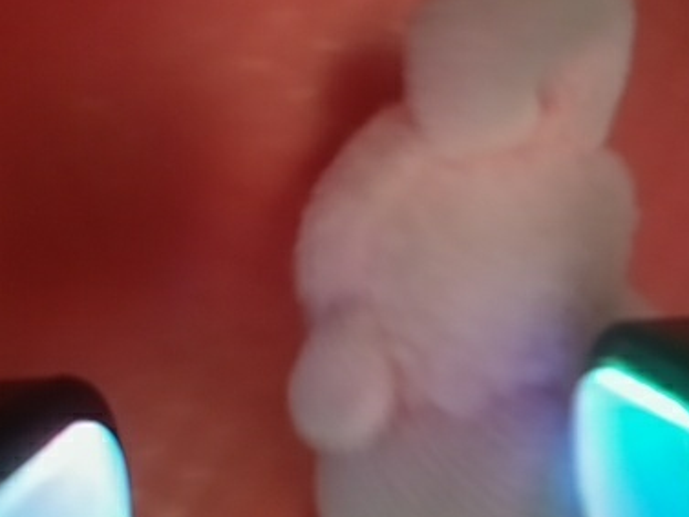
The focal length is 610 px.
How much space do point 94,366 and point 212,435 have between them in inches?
0.82

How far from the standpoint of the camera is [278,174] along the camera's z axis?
0.088m

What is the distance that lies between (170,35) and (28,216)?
3.3 cm

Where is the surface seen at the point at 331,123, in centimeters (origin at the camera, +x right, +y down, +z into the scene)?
(-0.2, -2.0, 8.8)

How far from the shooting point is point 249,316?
0.092 m

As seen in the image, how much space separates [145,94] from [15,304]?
36 mm

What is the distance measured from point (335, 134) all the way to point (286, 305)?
2.7cm

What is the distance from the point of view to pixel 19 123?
81mm

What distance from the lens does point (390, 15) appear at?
86 mm

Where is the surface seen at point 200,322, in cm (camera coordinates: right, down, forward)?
(-2.2, 1.0, 9.1)

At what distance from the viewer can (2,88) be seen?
80 mm

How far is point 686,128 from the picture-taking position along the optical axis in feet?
0.321

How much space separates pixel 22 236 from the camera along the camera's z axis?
0.278 feet

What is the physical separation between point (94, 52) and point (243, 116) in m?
0.022

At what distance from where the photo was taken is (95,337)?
0.089 metres

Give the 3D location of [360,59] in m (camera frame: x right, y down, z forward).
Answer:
(0.002, -0.029, 0.086)

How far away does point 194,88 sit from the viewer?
8.4cm

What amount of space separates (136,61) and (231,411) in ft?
0.177
